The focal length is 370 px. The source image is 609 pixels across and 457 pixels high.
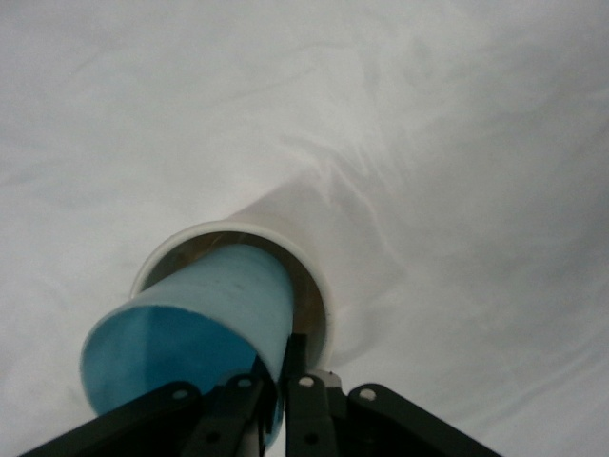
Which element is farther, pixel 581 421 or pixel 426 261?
pixel 581 421

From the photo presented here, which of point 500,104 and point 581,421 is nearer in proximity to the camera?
point 500,104

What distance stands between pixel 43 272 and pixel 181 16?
187 millimetres

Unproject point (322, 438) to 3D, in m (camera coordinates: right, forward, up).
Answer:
(0.003, 0.086, -0.048)

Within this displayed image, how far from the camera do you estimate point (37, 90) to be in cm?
22.2

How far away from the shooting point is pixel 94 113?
0.226 metres

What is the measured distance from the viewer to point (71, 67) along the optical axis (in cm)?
22.1

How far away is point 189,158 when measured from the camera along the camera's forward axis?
23.3 centimetres

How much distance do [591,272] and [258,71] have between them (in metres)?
0.260

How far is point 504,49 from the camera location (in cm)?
22.8

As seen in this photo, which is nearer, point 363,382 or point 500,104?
point 500,104

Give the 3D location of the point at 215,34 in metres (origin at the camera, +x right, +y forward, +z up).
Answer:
(-0.056, 0.222, 0.120)

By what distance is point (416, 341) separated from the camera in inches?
10.09

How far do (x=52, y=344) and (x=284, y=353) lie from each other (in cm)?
20.0

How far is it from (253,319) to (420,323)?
0.516 feet

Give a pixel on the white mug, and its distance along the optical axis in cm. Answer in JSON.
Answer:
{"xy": [214, 231], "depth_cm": 21.4}

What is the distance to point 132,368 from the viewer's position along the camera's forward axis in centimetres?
16.1

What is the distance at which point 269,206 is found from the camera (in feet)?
0.784
